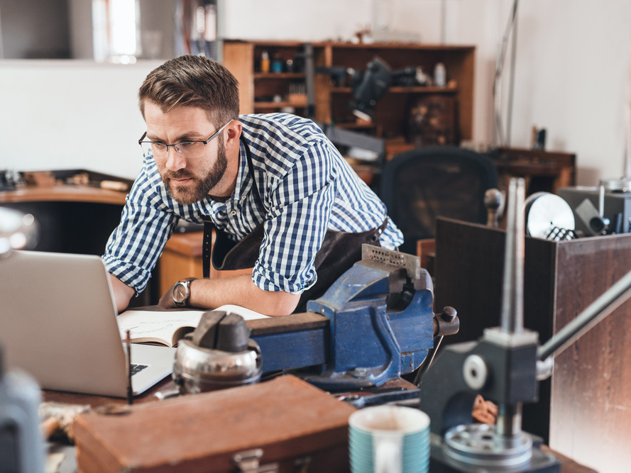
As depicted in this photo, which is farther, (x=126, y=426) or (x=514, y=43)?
(x=514, y=43)

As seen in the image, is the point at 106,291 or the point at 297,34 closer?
the point at 106,291

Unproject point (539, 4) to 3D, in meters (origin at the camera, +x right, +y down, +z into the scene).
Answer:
(1.53, -1.59, 4.75)

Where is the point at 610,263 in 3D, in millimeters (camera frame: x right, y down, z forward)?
(840, 77, 1975)

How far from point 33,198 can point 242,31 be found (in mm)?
1938

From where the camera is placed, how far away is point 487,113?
5.30 metres

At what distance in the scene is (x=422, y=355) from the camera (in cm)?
127

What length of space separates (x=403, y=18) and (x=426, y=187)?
85.2 inches

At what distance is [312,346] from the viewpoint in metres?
1.13

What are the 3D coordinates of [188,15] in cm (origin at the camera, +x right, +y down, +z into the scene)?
(-94, -164, 519)

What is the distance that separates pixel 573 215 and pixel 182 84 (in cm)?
123

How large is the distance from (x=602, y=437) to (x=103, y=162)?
9.56 ft

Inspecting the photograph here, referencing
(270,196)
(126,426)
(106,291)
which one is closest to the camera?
(126,426)

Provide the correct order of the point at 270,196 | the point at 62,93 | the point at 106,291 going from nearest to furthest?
the point at 106,291 < the point at 270,196 < the point at 62,93

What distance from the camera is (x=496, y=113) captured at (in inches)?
207

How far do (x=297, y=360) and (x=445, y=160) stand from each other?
237 centimetres

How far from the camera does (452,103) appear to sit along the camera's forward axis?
5.11 metres

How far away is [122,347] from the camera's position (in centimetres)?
111

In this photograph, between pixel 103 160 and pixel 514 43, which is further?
pixel 514 43

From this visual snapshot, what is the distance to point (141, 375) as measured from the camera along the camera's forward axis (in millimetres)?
1213

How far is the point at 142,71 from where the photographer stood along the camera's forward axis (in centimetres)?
390

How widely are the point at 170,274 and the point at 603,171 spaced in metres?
2.75

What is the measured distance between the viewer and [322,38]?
4.84 m
